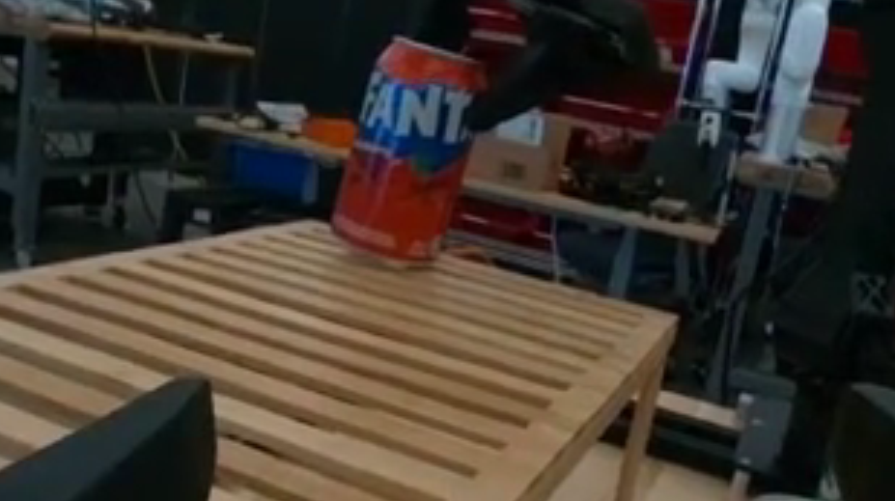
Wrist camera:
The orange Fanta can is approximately 6.4 centimetres in width.
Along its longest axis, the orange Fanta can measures 12.0 centimetres.
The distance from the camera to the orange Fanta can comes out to 52.0 centimetres.
